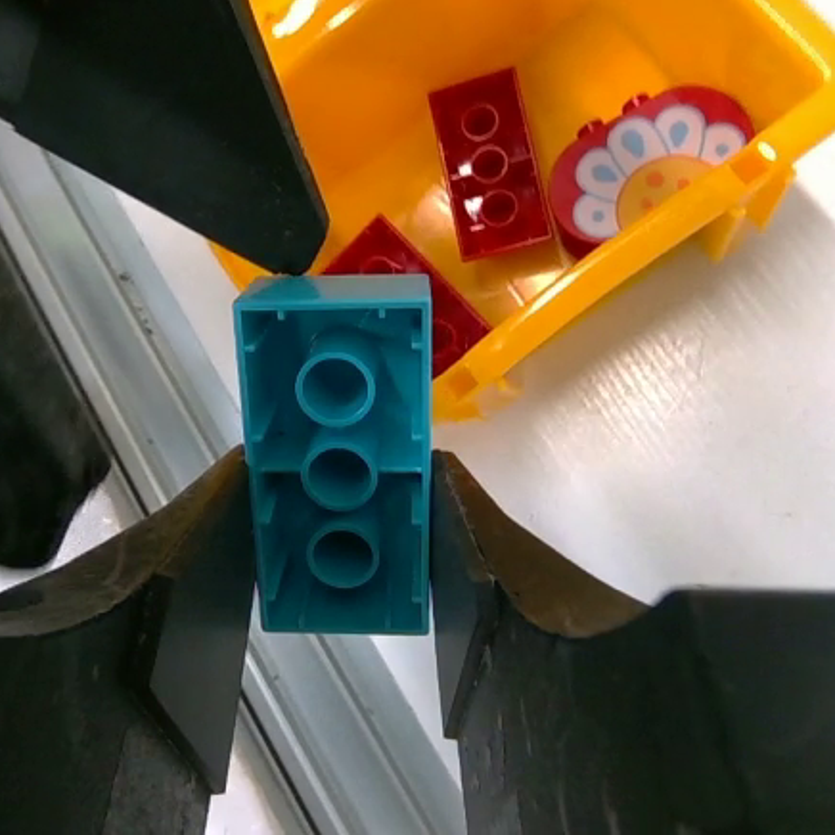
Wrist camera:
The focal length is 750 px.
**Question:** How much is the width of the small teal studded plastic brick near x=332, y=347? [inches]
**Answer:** roughly 1.2 inches

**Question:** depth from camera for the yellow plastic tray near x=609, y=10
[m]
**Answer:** roughly 0.260 metres

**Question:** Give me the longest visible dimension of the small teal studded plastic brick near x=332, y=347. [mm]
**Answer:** roughly 62 millimetres

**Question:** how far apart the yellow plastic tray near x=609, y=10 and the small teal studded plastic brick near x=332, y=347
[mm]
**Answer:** roughly 206 millimetres

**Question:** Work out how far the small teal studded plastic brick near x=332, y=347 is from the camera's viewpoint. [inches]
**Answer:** roughly 4.7 inches

